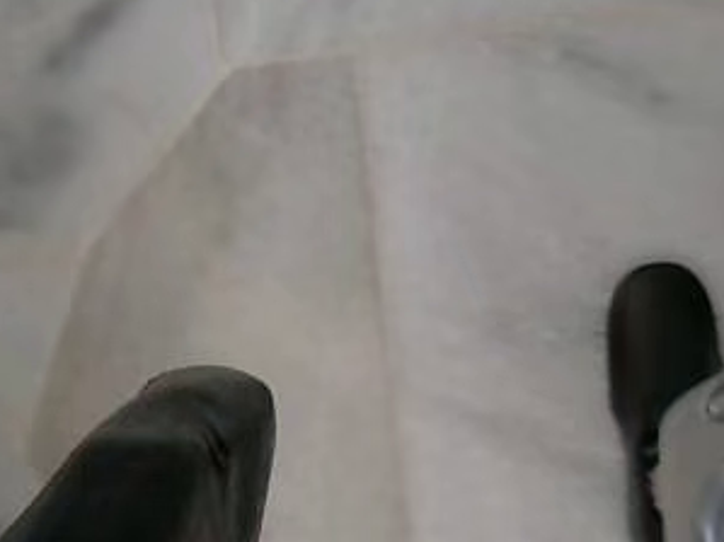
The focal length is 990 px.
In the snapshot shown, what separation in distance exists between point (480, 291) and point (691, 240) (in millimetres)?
137

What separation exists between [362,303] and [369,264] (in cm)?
2.5

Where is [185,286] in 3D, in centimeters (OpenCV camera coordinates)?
(-11.5, 1.1, 65.3)

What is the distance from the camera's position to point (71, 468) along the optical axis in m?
0.076

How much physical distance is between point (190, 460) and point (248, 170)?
58.1 cm

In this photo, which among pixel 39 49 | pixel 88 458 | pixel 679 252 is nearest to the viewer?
pixel 88 458

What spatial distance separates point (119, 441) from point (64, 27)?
645mm

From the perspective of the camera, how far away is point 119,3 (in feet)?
2.198

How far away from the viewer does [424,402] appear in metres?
0.622

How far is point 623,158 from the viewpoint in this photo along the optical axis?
24.07 inches

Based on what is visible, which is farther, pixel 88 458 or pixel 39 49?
pixel 39 49

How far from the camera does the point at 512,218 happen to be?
0.621 m

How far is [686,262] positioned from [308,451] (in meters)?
0.270

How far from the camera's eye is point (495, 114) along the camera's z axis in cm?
62.6

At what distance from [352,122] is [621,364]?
23.0 cm

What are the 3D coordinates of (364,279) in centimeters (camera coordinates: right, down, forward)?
(0.1, 0.6, 63.3)

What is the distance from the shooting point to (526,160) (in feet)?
2.039

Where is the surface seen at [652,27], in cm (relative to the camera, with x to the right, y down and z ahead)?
(18.3, -15.3, 61.4)

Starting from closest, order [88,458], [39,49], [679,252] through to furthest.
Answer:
1. [88,458]
2. [679,252]
3. [39,49]

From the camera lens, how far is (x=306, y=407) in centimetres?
63.4

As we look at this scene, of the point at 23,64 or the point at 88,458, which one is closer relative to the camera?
the point at 88,458

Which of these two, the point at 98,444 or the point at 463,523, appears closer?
the point at 98,444

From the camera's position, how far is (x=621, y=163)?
61.1cm
